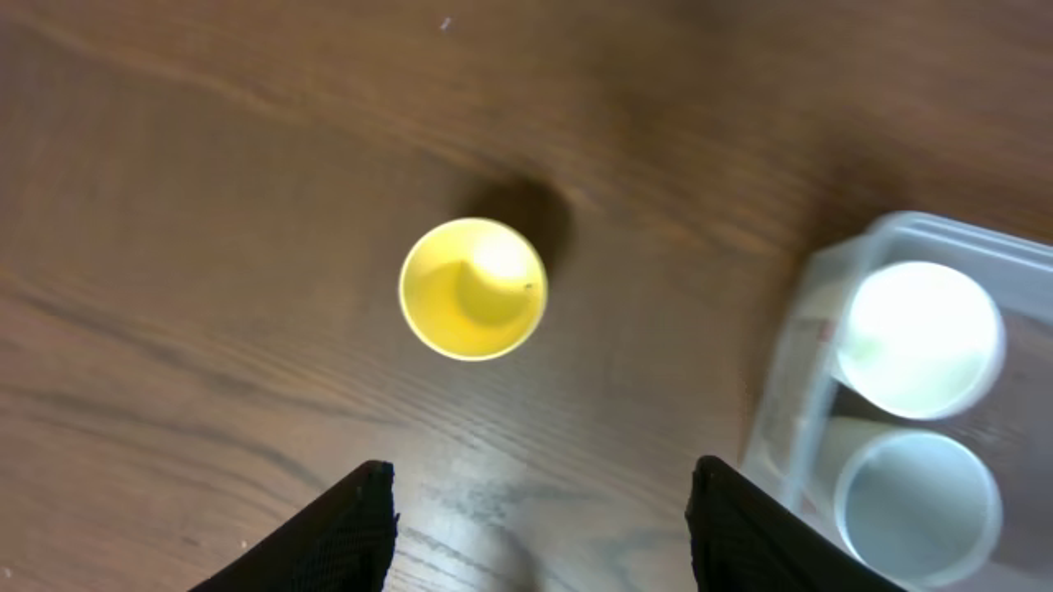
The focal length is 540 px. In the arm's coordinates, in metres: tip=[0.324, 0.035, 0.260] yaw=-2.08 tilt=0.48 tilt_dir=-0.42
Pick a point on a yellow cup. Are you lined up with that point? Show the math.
Yellow cup: pixel (473, 285)
Spot straight below the gripper: (546, 357)
Offset right in the image: about -0.050 m
Offset up in the image: about 0.049 m
Image right, in the arm's axes = (cos(yaw), sin(yaw)) = (cos(-2.08), sin(-2.08)) = (-0.487, -0.873)
Image up, in the arm's axes = (-sin(yaw), cos(yaw)) = (0.873, -0.487)
Move = offset right * image right + offset up * image up = -0.050 * (-0.487, -0.873) + 0.049 * (0.873, -0.487) = (0.067, 0.020) m
New position = tip + move = (0.324, 0.035) + (0.067, 0.020) = (0.391, 0.055) m
Length of the move = sqrt(0.067^2 + 0.020^2) = 0.070 m
Lined up (within 0.02 m)? 0.070 >= 0.02, so no
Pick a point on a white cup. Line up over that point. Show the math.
White cup: pixel (905, 495)
Spot straight below the gripper: (546, 357)
Offset right in the image: about 0.195 m
Offset up in the image: about -0.065 m
Image right, in the arm's axes = (cos(yaw), sin(yaw)) = (cos(-2.08), sin(-2.08)) = (-0.487, -0.873)
Image up, in the arm's axes = (-sin(yaw), cos(yaw)) = (0.873, -0.487)
Move = offset right * image right + offset up * image up = 0.195 * (-0.487, -0.873) + (-0.065) * (0.873, -0.487) = (-0.152, -0.139) m
New position = tip + move = (0.324, 0.035) + (-0.152, -0.139) = (0.172, -0.104) m
Length of the move = sqrt((-0.152)^2 + (-0.139)^2) = 0.206 m
Lined up already (within 0.02 m)? 0.206 >= 0.02, so no
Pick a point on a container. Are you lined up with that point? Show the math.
Container: pixel (999, 428)
Spot straight below the gripper: (546, 357)
Offset right in the image: about 0.296 m
Offset up in the image: about -0.041 m
Image right, in the arm's axes = (cos(yaw), sin(yaw)) = (cos(-2.08), sin(-2.08)) = (-0.487, -0.873)
Image up, in the arm's axes = (-sin(yaw), cos(yaw)) = (0.873, -0.487)
Move = offset right * image right + offset up * image up = 0.296 * (-0.487, -0.873) + (-0.041) * (0.873, -0.487) = (-0.180, -0.238) m
New position = tip + move = (0.324, 0.035) + (-0.180, -0.238) = (0.144, -0.203) m
Length of the move = sqrt((-0.180)^2 + (-0.238)^2) = 0.298 m
Lined up (within 0.02 m)? 0.298 >= 0.02, so no
